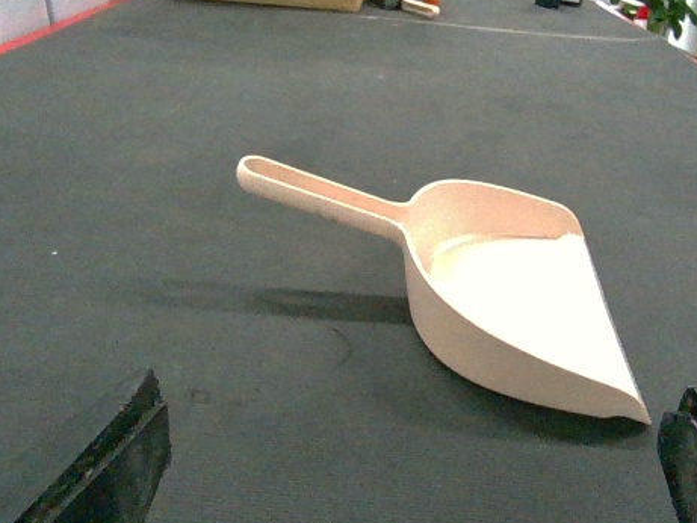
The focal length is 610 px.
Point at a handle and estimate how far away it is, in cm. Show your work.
Location: (262, 177)
Edges: (238, 169), (403, 224)
Span in the image = sqrt((403 - 238)^2 + (224 - 169)^2) = 174 px
True span: about 12.2 cm
Distance = focal length * true span / span in the image = 610 * 12.2 / 174 = 42.8 cm
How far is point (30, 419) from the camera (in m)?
0.340
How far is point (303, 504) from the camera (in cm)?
31.0
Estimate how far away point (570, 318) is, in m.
0.443
